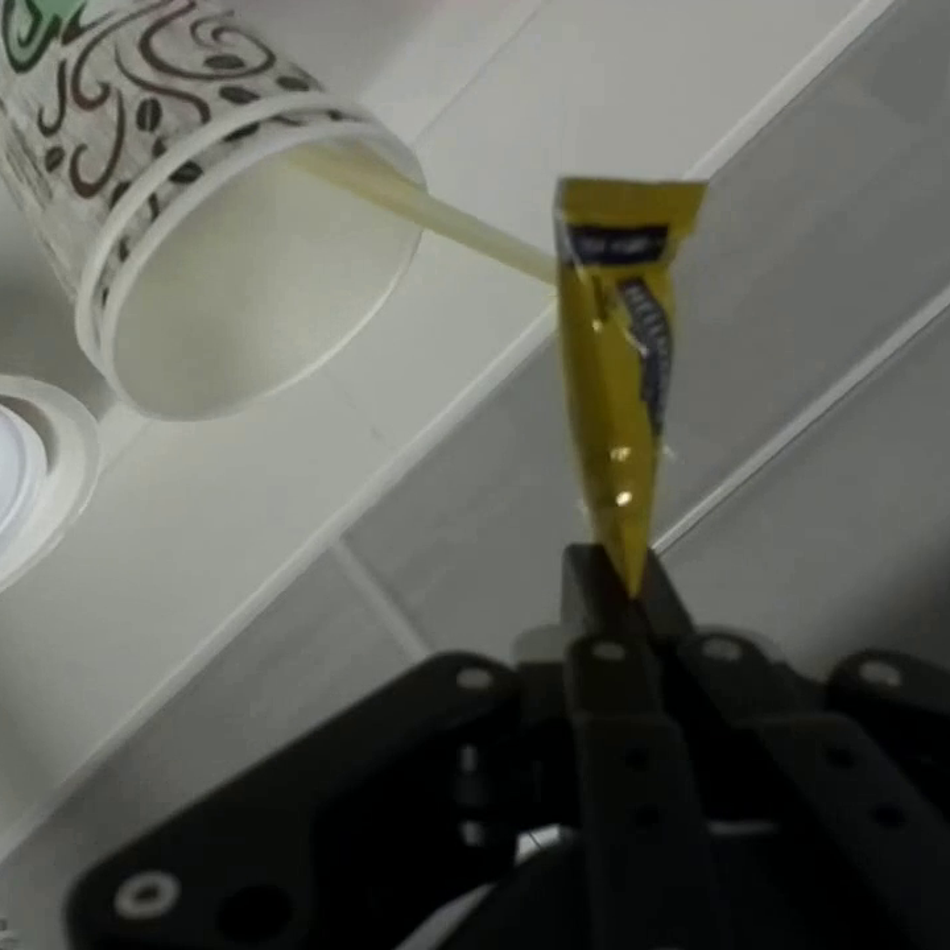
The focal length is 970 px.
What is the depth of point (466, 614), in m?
0.428
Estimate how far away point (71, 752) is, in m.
0.479
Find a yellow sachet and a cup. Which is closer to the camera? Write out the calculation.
Yellow sachet: pixel (620, 219), depth ≈ 13.9 cm
Cup: pixel (227, 261), depth ≈ 23.5 cm
Compare the depths: 13.9 < 23.5
Answer: yellow sachet
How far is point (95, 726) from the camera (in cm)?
47.6
